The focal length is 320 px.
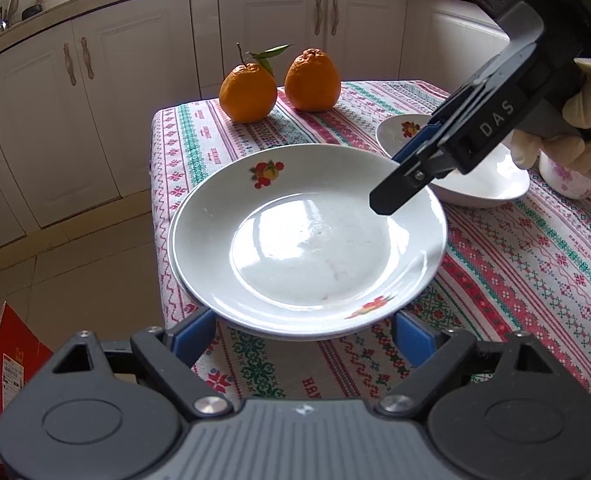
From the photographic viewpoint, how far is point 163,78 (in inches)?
33.14

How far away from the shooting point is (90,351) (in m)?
0.08

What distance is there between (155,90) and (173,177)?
752mm

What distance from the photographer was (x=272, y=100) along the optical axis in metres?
0.39

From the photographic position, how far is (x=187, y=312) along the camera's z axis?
0.20 meters

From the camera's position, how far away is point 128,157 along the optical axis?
3.139ft

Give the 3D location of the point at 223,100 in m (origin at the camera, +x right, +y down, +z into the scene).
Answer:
(-0.094, -0.179, 0.373)

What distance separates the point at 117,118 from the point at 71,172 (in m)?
0.26

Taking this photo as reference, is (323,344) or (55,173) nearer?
(323,344)

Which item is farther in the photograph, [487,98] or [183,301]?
[183,301]

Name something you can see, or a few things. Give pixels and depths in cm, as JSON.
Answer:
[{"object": "patterned tablecloth", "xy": [520, 266], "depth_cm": 22.1}]

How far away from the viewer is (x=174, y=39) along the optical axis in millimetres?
773

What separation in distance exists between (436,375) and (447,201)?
0.23 m

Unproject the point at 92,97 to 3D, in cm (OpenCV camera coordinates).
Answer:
(-63.6, -44.0, 76.4)

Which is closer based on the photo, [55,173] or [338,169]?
[338,169]

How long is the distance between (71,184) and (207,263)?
1.05 m

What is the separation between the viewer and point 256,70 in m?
0.36

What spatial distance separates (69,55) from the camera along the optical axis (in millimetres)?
635
